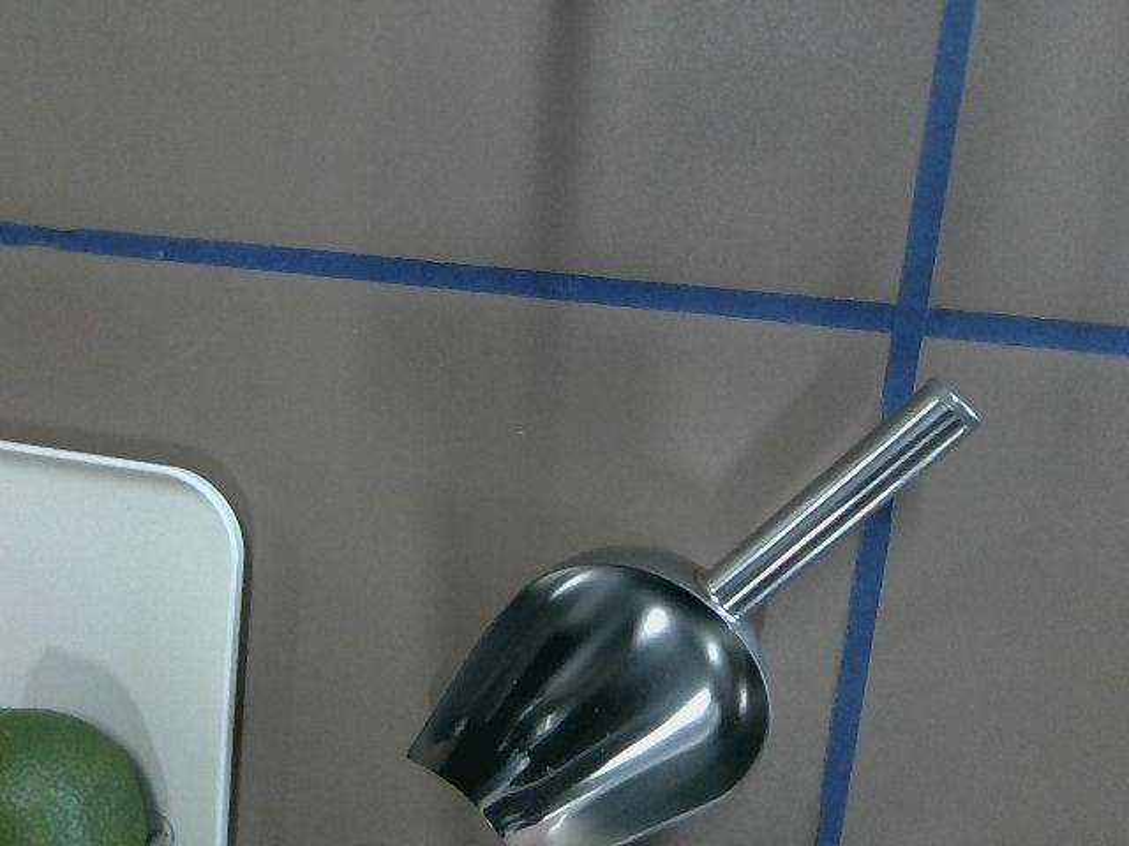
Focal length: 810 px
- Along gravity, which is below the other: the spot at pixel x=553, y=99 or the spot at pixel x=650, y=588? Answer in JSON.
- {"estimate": "spot at pixel x=553, y=99"}
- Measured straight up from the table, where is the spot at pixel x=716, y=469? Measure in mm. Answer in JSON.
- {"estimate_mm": 0}
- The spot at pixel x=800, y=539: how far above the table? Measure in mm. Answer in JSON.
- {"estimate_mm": 49}
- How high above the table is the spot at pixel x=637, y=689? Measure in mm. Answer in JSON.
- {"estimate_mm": 36}
